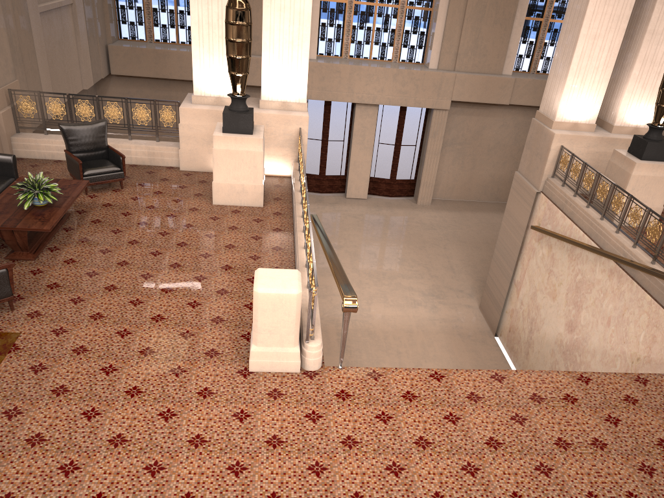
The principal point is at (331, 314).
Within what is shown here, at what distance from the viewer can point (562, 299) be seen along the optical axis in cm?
880

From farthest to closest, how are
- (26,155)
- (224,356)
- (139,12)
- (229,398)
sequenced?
1. (139,12)
2. (26,155)
3. (224,356)
4. (229,398)

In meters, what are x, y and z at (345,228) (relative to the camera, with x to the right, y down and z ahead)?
(0.35, -2.25, 14.97)

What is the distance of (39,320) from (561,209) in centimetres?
751

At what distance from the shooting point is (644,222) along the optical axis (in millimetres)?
7110

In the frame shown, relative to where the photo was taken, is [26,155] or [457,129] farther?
[457,129]

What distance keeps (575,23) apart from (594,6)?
0.38 metres

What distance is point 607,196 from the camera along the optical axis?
8750mm

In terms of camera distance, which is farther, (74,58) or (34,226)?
(74,58)

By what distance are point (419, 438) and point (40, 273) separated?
4.30 metres

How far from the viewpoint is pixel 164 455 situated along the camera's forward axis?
160 inches

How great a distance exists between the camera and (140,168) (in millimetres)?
8932

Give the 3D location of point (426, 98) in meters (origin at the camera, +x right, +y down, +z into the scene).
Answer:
(2.52, -5.72, 15.15)

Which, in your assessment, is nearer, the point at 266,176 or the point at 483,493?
the point at 483,493

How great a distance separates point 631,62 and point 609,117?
87cm

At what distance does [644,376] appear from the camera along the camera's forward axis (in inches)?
212

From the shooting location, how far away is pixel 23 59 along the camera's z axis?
9.60m

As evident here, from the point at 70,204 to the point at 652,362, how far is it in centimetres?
699

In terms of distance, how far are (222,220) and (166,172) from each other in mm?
1961

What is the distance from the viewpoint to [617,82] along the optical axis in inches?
369

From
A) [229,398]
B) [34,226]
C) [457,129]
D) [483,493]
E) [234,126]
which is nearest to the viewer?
[483,493]

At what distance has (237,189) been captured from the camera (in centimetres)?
788

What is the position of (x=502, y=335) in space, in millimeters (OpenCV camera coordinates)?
(3289, 404, 10996)
